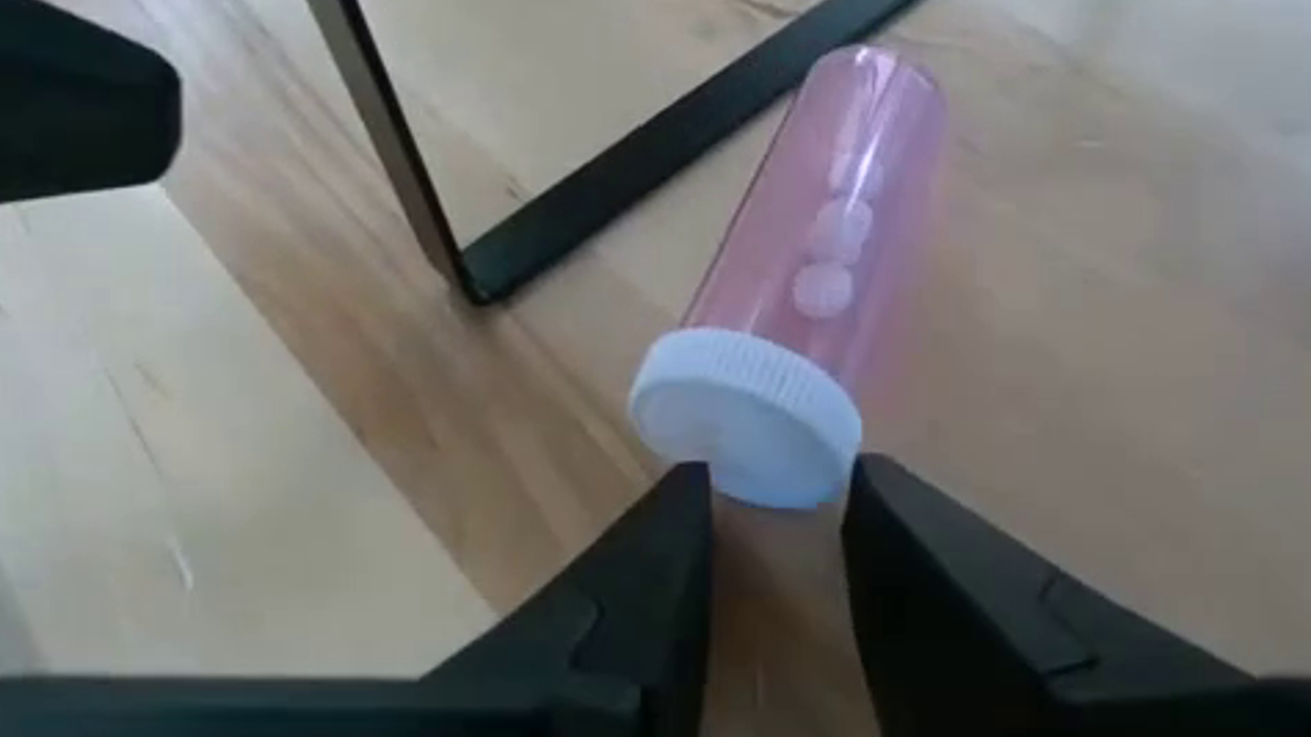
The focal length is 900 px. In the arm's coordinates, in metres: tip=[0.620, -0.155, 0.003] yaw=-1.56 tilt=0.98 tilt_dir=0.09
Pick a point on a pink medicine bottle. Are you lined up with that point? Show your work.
Pink medicine bottle: at (829, 205)
Spot straight below the gripper: (783, 498)
Offset right in the image ≈ 0.008 m
Offset up in the image ≈ 0.029 m
Image right, in the arm's axes = (cos(yaw), sin(yaw)) = (cos(-1.56), sin(-1.56)) = (0.011, -1.000)
Image up, in the arm's axes = (-sin(yaw), cos(yaw)) = (1.000, 0.011)
Move = offset right * image right + offset up * image up = 0.008 * (0.011, -1.000) + 0.029 * (1.000, 0.011) = (0.029, -0.008) m
Goal = tip + move = (0.620, -0.155) + (0.029, -0.008) = (0.649, -0.163) m
Length of the move = sqrt(0.029^2 + (-0.008)^2) = 0.030 m
Lined up (within 0.02 m)? 0.030 >= 0.02, so no
